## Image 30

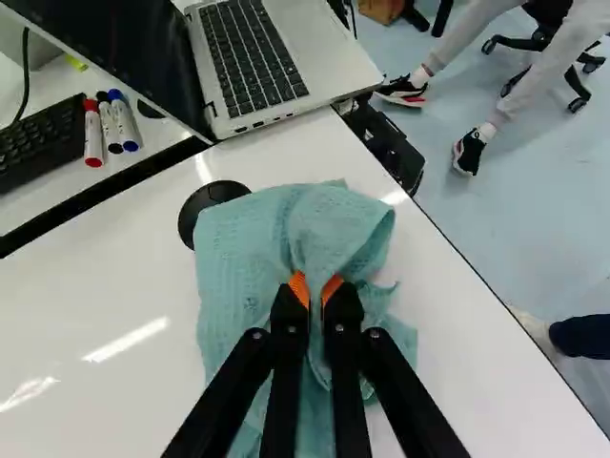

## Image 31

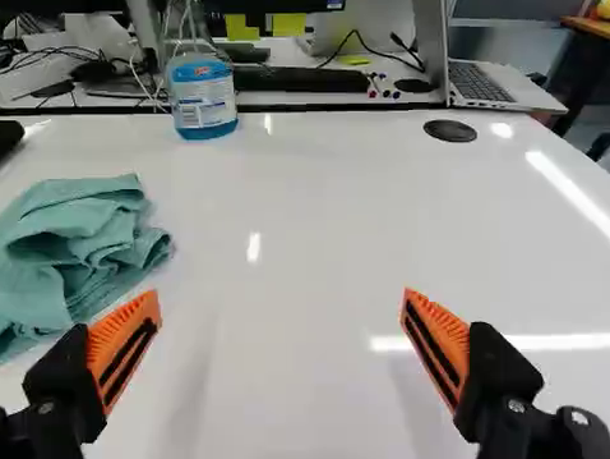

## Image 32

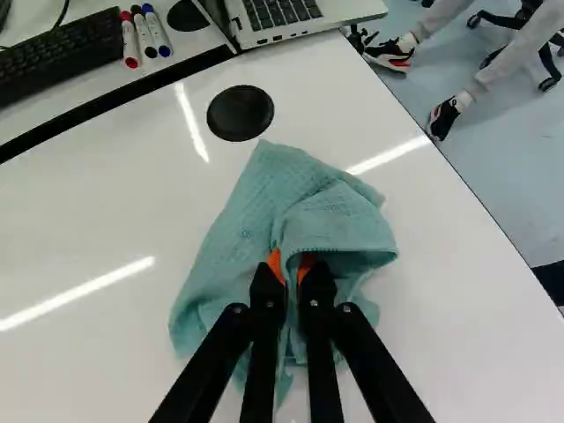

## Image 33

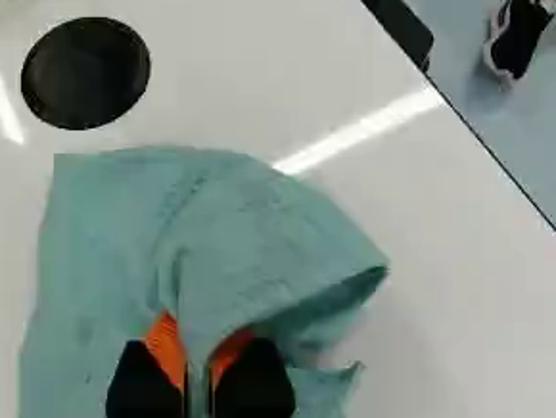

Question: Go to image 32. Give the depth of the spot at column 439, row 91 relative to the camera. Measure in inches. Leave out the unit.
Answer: 49.1

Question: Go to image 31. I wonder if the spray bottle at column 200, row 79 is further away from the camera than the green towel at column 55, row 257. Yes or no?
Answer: yes

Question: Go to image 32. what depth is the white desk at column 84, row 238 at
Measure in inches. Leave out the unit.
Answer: 9.3

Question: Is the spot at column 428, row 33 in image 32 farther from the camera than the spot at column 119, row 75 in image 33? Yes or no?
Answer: yes

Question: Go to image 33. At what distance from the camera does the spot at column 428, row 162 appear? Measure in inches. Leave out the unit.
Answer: 11.9

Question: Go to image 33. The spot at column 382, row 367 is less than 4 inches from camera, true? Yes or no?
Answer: no

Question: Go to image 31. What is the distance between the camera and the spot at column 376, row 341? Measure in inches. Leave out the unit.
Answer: 10.3

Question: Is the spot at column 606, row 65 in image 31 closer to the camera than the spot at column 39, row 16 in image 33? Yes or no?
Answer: no

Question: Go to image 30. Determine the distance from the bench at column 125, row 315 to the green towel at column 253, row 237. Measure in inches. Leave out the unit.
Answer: 6.1

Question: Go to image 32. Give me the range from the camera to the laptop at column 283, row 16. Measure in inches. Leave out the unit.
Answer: 11.9

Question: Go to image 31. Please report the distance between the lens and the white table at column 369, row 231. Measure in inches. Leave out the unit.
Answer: 14.2

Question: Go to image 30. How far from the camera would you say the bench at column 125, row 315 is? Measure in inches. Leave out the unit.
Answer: 8.7

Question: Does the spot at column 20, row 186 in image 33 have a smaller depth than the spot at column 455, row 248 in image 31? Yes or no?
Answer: yes

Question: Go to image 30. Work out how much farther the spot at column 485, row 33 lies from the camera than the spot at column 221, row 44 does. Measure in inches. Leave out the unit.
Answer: 47.3

